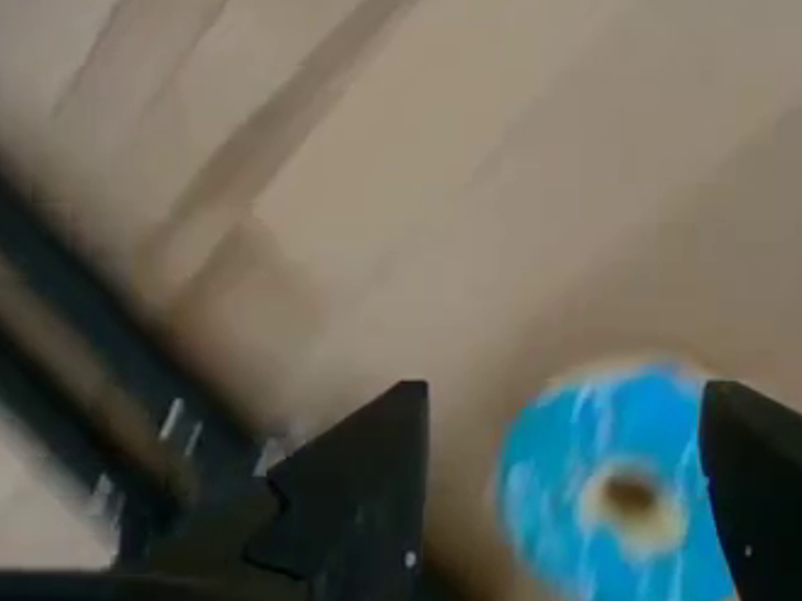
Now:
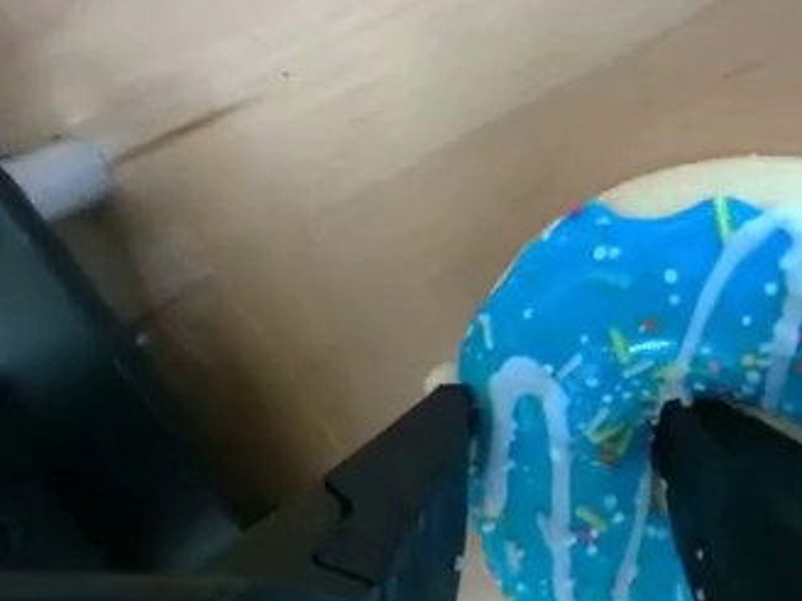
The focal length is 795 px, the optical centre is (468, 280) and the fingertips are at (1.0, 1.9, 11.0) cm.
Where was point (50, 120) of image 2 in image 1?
[287, 420]
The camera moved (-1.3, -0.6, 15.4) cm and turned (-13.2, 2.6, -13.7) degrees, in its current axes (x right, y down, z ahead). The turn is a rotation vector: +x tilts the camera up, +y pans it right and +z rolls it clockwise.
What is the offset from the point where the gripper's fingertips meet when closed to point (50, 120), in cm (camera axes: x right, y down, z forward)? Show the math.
In image 1: (287, 420)
Lens distortion: small
With the camera's turn undone = (287, 420) rotated by (13.2, -2.6, 13.7) degrees = (244, 186)
Shift in x = 244 − 50 = 194 px
Pixels from centre = 244 − 468 = -224 px
Depth = (focal length × move right − pixels from centre × move ahead) / shift = (795 × (-1.3) − (-224) × 15.4) / 194 = (-1033.5 − (-3449.6)) / 194 = 2416.1 / 194 = 12.5 cm
Right of the camera = (x − centre x) × depth / focal length = (50 − 468) × 12.5 / 795 = -6.6 cm
Down from the camera = (y − centre y) × depth / focal length = (120 − 280) × 12.5 / 795 = -2.5 cm
From the fingertips = (right, down, depth) − fingertips = (-6.6, -2.5, 12.5) − (1.0, 1.9, 11.0) = (-7.6, -4.4, 1.5) cm
If I closed now, would that point be between the fingertips? no
